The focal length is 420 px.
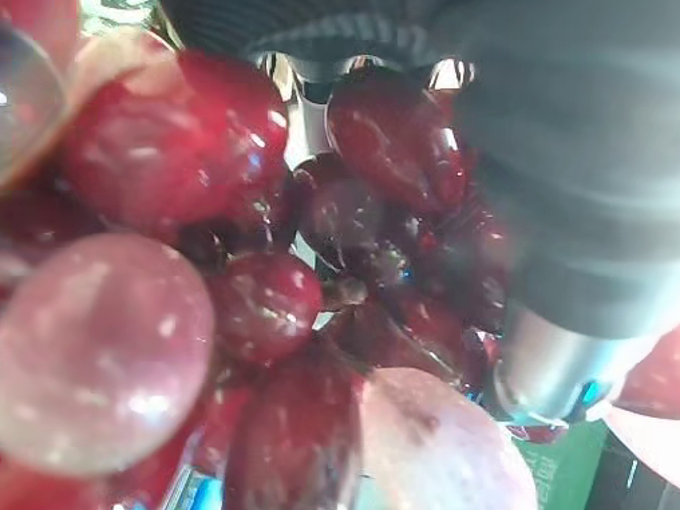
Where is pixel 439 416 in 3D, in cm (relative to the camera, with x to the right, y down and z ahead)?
(1.8, 3.0, 7.5)

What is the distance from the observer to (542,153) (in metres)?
0.047

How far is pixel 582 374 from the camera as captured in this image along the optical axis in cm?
6.4

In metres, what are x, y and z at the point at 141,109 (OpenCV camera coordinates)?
(-0.029, -0.021, 0.065)

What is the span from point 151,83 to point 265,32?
1.9cm

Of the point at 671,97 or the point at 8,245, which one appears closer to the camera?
the point at 671,97

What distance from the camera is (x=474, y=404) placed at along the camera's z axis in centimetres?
7.9

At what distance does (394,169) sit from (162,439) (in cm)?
6.1

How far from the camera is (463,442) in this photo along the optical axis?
73 millimetres

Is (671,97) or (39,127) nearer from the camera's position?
(671,97)

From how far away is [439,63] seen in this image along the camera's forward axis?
0.265 ft

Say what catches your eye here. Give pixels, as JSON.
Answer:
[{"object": "berries", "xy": [261, 308]}]

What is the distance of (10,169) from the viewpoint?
0.216ft

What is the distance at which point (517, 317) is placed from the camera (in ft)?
0.213

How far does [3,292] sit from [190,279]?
0.027m

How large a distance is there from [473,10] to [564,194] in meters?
0.023

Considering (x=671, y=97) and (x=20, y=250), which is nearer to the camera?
(x=671, y=97)

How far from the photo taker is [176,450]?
0.070 m
